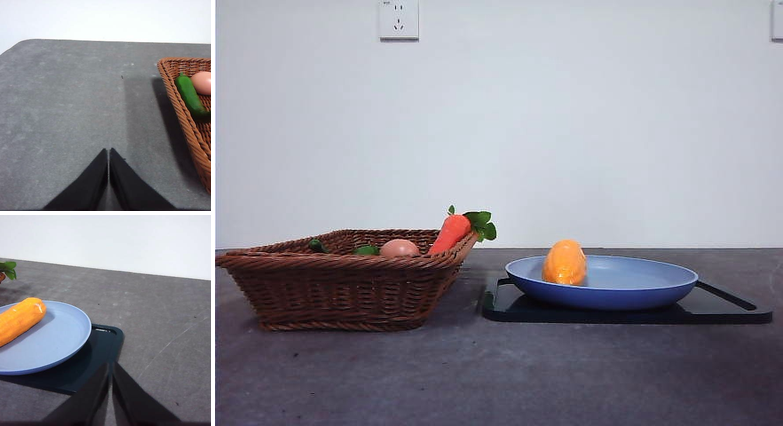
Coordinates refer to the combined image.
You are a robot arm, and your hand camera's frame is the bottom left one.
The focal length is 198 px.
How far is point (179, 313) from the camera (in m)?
0.47
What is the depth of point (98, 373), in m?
0.10
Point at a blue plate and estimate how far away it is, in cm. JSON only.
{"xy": [58, 342], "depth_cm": 33.7}
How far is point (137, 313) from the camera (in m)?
0.46
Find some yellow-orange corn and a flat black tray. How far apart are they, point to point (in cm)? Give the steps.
Yellow-orange corn: at (10, 323), depth ~ 31.3 cm
Flat black tray: at (97, 355), depth ~ 32.0 cm
Difference across the image ~ 14.6 cm
Depth difference = 32.0 - 31.3 = 0.7 cm
Straight-line distance = sqrt(difference across the image**2 + depth difference**2) = sqrt(14.6**2 + 0.7**2) = 14.6 cm
